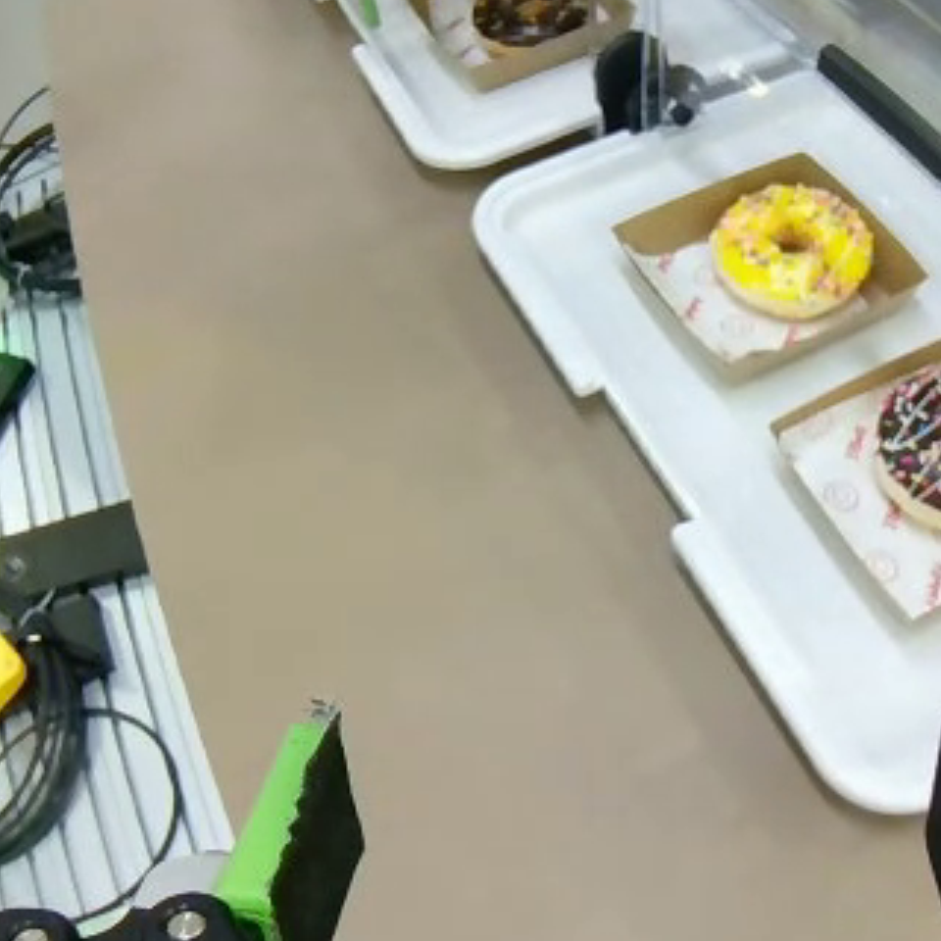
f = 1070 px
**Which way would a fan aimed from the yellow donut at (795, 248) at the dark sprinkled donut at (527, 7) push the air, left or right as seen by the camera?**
Left

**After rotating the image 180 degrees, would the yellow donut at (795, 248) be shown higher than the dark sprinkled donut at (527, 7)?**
Yes

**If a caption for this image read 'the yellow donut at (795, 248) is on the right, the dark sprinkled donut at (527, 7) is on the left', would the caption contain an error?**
No

